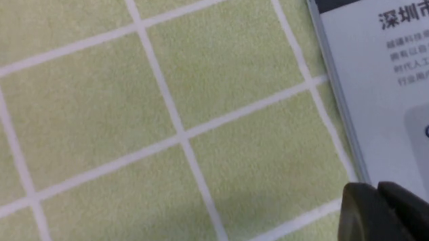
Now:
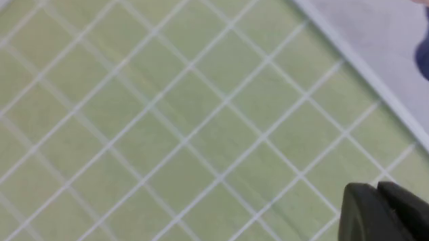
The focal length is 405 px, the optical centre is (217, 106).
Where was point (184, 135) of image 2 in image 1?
[321, 72]
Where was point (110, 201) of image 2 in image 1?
[118, 144]
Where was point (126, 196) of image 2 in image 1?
[157, 147]
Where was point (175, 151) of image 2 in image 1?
[293, 96]
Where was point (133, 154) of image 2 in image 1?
[206, 67]
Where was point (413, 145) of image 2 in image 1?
out of view
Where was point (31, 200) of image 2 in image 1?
out of view
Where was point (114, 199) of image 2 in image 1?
[130, 143]
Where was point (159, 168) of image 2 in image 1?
[248, 117]
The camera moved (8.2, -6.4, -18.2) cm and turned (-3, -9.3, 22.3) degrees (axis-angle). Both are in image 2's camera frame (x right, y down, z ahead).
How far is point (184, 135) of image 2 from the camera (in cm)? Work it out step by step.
Match in image 1: (321, 72)
Lens distortion: small
Without the rotation = (321, 72) rotated by (3, 9.3, -22.3) degrees = (368, -4)
Parallax in x = 368 - 184 = 184 px
Pixels from centre = 368 - 217 = 151 px
Depth = (focal length * move right - pixels from centre * move ahead) / parallax = (405 * 8.2 - 151 * (-18.2)) / 184 = (3321 - (-2748.2)) / 184 = 6069.2 / 184 = 33.0 cm
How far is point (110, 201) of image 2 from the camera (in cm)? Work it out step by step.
Match in image 1: (118, 144)
Lens distortion: small
Without the rotation = (118, 144) rotated by (3, 9.3, -22.3) degrees = (201, 144)
Parallax in x = 201 - 110 = 91 px
Pixels from centre = 201 - 217 = -16 px
Depth = (focal length * move right - pixels from centre * move ahead) / parallax = (405 * 8.2 - (-16) * (-18.2)) / 91 = (3321 - 291.2) / 91 = 3029.8 / 91 = 33.3 cm
